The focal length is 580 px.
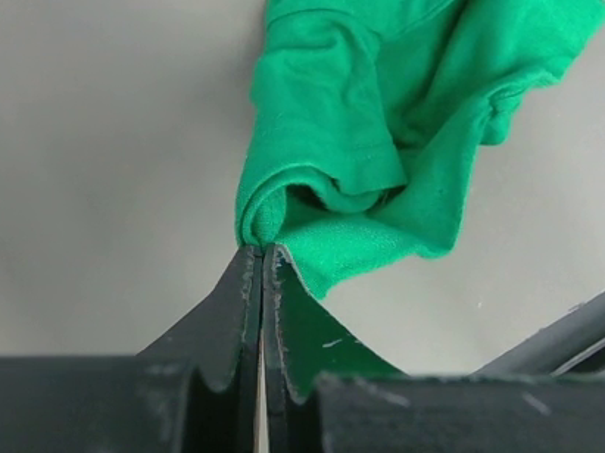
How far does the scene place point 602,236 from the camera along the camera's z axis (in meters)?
0.323

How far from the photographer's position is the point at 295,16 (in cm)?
24.6

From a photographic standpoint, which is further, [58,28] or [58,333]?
[58,333]

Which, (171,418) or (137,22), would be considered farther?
(137,22)

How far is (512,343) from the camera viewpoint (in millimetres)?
326

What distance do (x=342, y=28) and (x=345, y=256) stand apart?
106 mm

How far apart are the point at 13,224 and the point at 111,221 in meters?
0.044

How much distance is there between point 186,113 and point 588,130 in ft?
0.682

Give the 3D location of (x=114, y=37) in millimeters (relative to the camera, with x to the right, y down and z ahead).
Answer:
(-85, -85, 249)

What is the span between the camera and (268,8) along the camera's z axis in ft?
0.837

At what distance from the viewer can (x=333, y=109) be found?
0.242 meters

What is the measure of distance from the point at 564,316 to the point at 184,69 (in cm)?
24.3

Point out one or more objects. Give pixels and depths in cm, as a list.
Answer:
- bright green t-shirt (429,24): 26.3 cm

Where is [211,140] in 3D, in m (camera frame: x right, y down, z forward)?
(-0.043, -0.041, 0.268)

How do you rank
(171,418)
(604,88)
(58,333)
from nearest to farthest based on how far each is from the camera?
1. (171,418)
2. (58,333)
3. (604,88)

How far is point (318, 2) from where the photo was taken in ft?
0.810

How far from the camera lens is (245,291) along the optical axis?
0.109 meters

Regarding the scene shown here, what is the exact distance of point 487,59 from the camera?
254 mm
